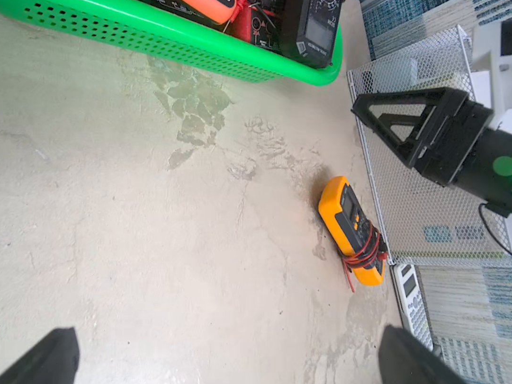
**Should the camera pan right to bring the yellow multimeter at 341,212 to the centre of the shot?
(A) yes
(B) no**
A

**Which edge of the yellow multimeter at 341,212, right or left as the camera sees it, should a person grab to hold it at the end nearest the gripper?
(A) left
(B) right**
A

